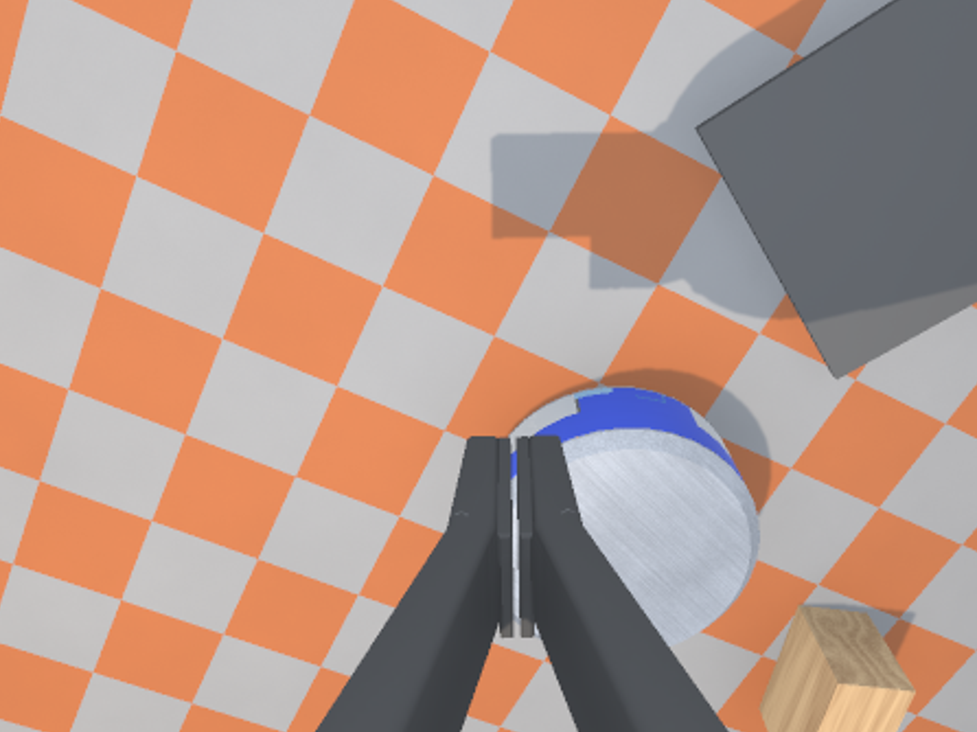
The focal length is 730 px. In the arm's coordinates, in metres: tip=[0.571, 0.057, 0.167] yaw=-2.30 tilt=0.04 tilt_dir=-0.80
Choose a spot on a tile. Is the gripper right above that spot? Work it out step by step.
Tile: pixel (916, 158)
Going straight down, the gripper lands at: (510, 307)
Error right in the image: about 0.118 m
Error up in the image: about 0.045 m
Image right, in the arm's axes = (cos(yaw), sin(yaw)) = (cos(-2.30), sin(-2.30)) = (-0.666, -0.746)
Image up, in the arm's axes = (-sin(yaw), cos(yaw)) = (0.746, -0.666)
Move = error right * image right + error up * image up = 0.118 * (-0.666, -0.746) + 0.045 * (0.746, -0.666) = (-0.045, -0.118) m
New position = tip + move = (0.571, 0.057) + (-0.045, -0.118) = (0.526, -0.061) m
Length of the move = sqrt((-0.045)^2 + (-0.118)^2) = 0.126 m
Lined up (within 0.02 m)? 0.126 >= 0.02, so no
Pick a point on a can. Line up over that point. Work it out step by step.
Can: pixel (653, 502)
Going straight down, the gripper lands at: (510, 307)
Error right in the image: about 0.040 m
Error up in the image: about -0.048 m
Image right, in the arm's axes = (cos(yaw), sin(yaw)) = (cos(-2.30), sin(-2.30)) = (-0.666, -0.746)
Image up, in the arm's axes = (-sin(yaw), cos(yaw)) = (0.746, -0.666)
Move = error right * image right + error up * image up = 0.040 * (-0.666, -0.746) + (-0.048) * (0.746, -0.666) = (-0.062, 0.002) m
New position = tip + move = (0.571, 0.057) + (-0.062, 0.002) = (0.509, 0.059) m
Length of the move = sqrt((-0.062)^2 + 0.002^2) = 0.062 m
Already lined up (within 0.02 m)? 0.062 >= 0.02, so no
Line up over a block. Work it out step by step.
Block: pixel (833, 702)
Going straight down, the gripper lands at: (510, 307)
Error right in the image: about 0.105 m
Error up in the image: about -0.128 m
Image right, in the arm's axes = (cos(yaw), sin(yaw)) = (cos(-2.30), sin(-2.30)) = (-0.666, -0.746)
Image up, in the arm's axes = (-sin(yaw), cos(yaw)) = (0.746, -0.666)
Move = error right * image right + error up * image up = 0.105 * (-0.666, -0.746) + (-0.128) * (0.746, -0.666) = (-0.165, 0.007) m
New position = tip + move = (0.571, 0.057) + (-0.165, 0.007) = (0.406, 0.064) m
Length of the move = sqrt((-0.165)^2 + 0.007^2) = 0.165 m
Already lined up (within 0.02 m)? 0.165 >= 0.02, so no
